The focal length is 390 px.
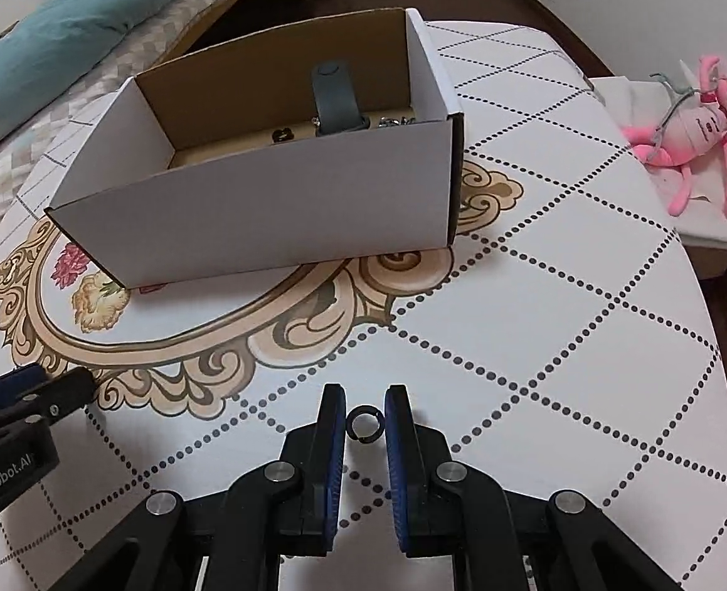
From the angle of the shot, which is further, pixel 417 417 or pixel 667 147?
pixel 667 147

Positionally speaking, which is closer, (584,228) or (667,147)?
(584,228)

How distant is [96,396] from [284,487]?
5.55 inches

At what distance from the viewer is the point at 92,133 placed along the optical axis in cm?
14.8

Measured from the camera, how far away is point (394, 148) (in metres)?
0.117

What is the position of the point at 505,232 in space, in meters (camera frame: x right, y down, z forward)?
(0.064, -0.028, 0.165)

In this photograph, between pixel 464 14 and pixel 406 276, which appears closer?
pixel 406 276

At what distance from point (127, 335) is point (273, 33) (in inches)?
6.92

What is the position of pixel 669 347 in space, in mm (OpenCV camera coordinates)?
(131, 22, 126)

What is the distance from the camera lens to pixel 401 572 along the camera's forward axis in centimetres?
10.5

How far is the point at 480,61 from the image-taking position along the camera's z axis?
0.811 feet

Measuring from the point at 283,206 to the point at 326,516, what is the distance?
0.348 feet

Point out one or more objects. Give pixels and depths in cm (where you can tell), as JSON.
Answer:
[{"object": "pink plush toy", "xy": [699, 129]}, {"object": "small dark ring", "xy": [365, 423]}, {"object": "table", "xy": [556, 311], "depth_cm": 14.3}]

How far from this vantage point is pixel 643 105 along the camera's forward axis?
1.757ft

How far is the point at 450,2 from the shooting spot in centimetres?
133.6

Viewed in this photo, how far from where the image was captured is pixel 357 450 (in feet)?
0.423

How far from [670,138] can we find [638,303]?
591 millimetres

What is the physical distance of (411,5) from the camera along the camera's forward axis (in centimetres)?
134.1
